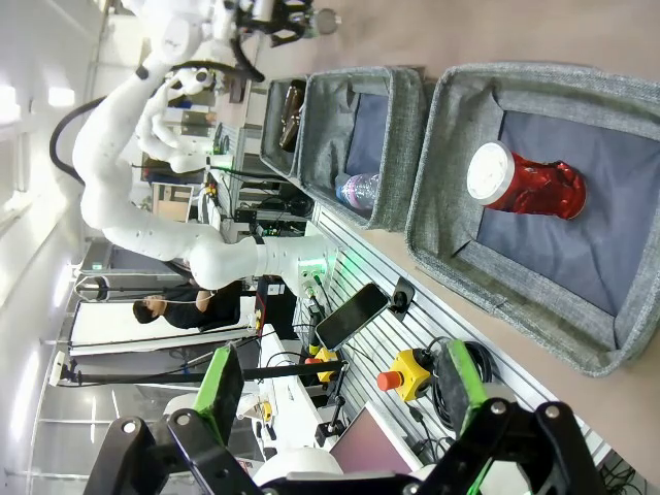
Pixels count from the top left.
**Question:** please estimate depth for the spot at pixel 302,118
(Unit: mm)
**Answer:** 706 mm

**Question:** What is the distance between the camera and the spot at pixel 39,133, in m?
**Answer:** 2.761 m

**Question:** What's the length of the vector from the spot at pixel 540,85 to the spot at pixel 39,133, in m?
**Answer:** 4.075 m

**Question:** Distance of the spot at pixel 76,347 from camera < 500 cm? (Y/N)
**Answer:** Y

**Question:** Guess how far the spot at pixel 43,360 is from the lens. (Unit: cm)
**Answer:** 291.2 cm

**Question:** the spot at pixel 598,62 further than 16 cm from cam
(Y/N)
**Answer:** Y

